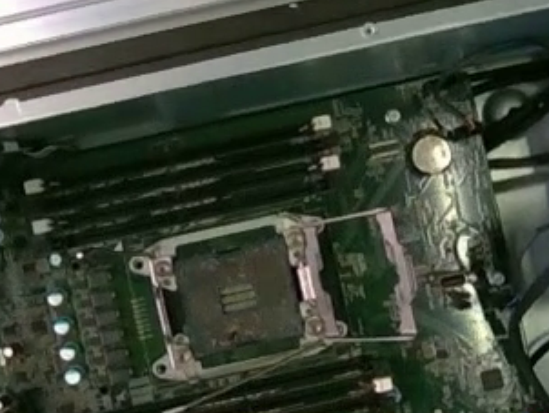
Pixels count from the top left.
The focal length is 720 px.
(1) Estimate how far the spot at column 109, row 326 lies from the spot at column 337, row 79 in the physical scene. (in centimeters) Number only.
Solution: 16.9
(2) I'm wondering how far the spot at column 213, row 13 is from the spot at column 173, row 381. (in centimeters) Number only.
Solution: 20.0
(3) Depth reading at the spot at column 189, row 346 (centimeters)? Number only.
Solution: 36.9
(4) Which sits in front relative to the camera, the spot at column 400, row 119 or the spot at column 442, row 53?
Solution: spot at column 442, row 53
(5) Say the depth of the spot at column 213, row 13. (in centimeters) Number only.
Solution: 40.1
